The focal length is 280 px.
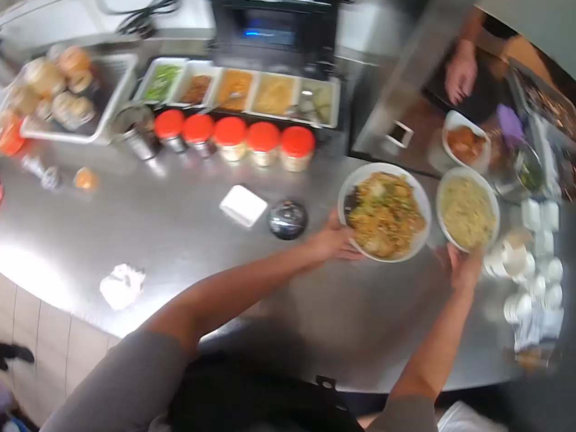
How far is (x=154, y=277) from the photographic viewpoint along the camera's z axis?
0.55m

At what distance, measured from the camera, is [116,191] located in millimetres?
604

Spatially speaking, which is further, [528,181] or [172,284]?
[528,181]

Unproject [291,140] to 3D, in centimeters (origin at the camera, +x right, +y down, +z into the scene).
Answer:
(0.7, -14.8, 53.6)

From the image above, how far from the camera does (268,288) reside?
1.342 ft

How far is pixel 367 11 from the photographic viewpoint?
42.2 cm

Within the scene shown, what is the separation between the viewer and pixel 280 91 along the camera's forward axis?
577 mm

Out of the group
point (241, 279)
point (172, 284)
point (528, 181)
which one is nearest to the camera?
point (241, 279)

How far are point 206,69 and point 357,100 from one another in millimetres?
370

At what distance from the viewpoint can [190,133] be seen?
0.54 meters

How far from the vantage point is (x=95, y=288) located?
0.52m

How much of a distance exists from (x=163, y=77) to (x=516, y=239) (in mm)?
986

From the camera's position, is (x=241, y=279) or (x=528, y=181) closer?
(x=241, y=279)

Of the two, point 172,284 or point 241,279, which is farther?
point 172,284

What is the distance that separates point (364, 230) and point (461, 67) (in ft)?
1.71

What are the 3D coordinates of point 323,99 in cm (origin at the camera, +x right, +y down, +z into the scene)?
(8.5, -26.9, 60.8)

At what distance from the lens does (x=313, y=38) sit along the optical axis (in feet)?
1.06

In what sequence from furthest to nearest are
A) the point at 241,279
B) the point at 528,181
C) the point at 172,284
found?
the point at 528,181 > the point at 172,284 > the point at 241,279

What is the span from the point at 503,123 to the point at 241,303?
90.0 cm

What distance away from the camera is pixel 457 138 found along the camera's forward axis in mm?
601

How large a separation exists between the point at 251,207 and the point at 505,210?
79.4cm

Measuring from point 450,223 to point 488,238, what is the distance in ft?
0.44

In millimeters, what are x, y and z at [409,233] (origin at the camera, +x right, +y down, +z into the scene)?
(251, 37, 543)
